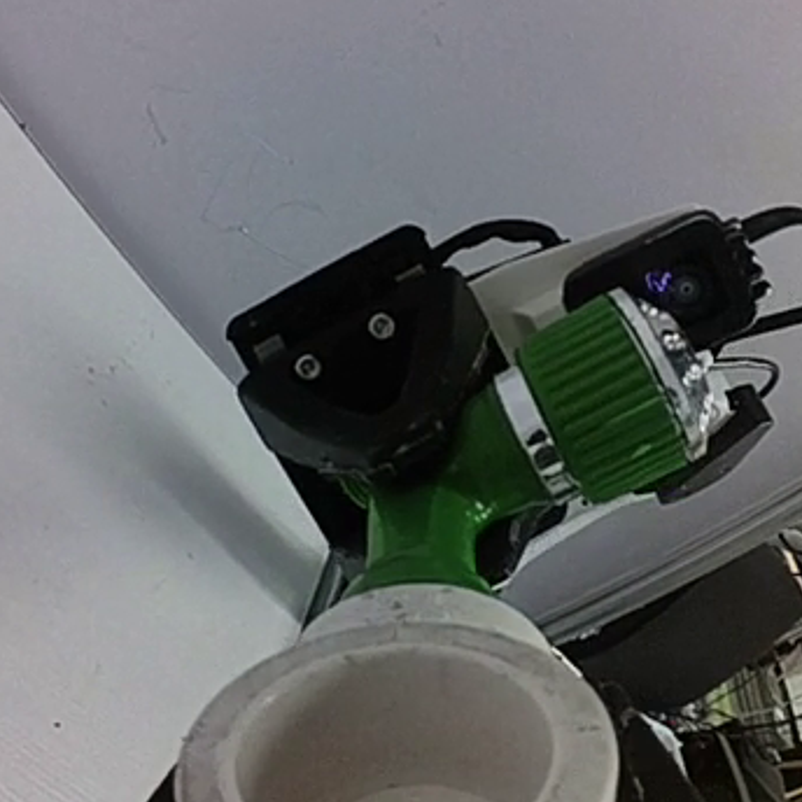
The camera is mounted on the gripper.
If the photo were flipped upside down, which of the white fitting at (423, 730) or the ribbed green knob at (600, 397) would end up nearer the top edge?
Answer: the white fitting
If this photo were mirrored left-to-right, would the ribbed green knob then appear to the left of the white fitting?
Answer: yes
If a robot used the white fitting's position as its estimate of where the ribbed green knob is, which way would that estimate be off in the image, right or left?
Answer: left
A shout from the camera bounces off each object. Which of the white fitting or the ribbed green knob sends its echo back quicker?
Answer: the white fitting
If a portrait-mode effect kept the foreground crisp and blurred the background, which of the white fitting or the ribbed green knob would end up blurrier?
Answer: the ribbed green knob
